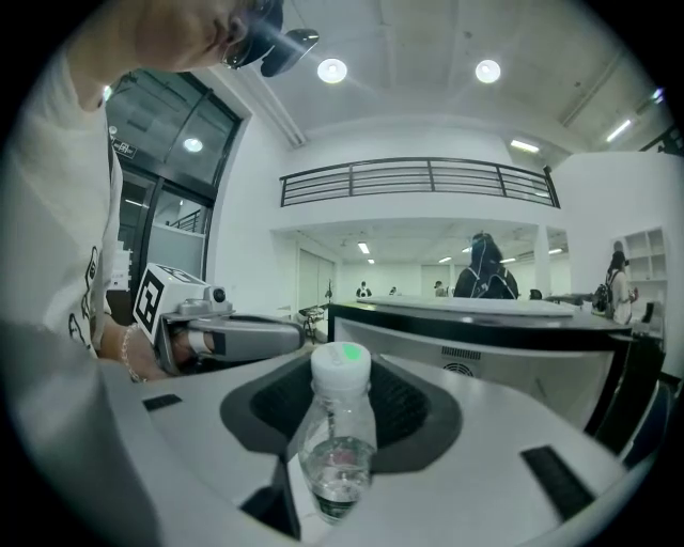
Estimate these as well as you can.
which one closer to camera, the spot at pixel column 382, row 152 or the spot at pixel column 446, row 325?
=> Looks like the spot at pixel column 446, row 325.
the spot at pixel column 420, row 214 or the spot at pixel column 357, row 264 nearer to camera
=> The spot at pixel column 420, row 214 sits closer.
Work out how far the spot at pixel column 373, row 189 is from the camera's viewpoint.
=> I'd say 2.81 m.
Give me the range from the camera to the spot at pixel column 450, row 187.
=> 2.47 m, roughly.
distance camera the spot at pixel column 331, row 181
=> About 2.98 m from the camera.
